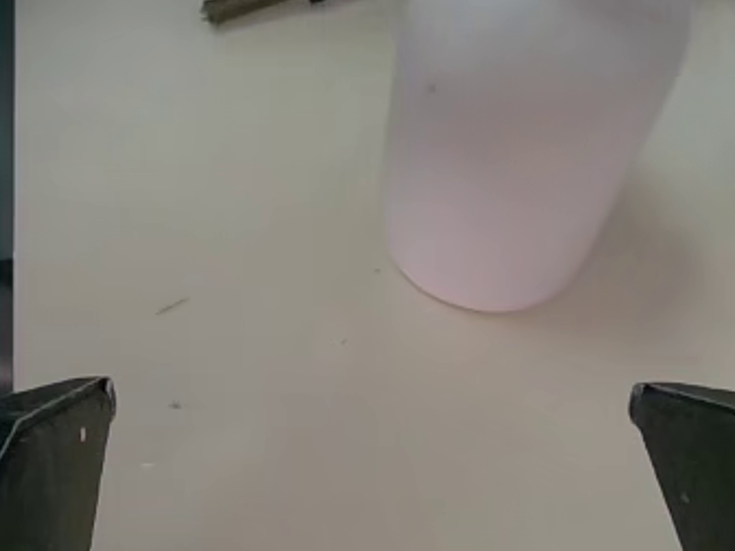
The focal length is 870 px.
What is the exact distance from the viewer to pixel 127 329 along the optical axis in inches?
11.43

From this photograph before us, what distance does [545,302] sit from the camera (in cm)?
31.7

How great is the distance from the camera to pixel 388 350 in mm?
298

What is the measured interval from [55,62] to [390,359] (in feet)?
0.648

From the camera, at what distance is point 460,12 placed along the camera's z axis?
0.746 feet

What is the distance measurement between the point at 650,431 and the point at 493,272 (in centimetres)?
18.3

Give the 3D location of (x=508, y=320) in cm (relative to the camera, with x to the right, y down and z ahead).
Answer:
(5.0, 1.6, 31.1)

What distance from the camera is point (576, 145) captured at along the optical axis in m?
0.240

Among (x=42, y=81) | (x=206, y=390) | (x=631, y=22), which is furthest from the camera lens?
(x=42, y=81)

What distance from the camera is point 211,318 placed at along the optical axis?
0.297 metres

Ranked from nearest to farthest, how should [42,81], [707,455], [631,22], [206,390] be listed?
[707,455] < [631,22] < [206,390] < [42,81]

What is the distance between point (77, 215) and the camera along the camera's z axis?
1.041 ft

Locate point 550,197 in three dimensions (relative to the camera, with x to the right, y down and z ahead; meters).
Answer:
(0.052, -0.022, 0.256)

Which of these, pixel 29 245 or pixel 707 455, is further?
pixel 29 245

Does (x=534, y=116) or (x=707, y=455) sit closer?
(x=707, y=455)

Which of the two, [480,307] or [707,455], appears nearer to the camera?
[707,455]

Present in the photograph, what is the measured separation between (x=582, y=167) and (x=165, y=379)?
0.479ft

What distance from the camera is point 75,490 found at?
0.087 metres

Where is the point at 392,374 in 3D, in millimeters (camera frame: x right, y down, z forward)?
(8, 34, 293)

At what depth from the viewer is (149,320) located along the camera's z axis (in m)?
0.294

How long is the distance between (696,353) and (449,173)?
0.125 meters

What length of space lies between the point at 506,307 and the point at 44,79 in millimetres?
213

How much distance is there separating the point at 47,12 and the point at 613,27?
26.7 cm
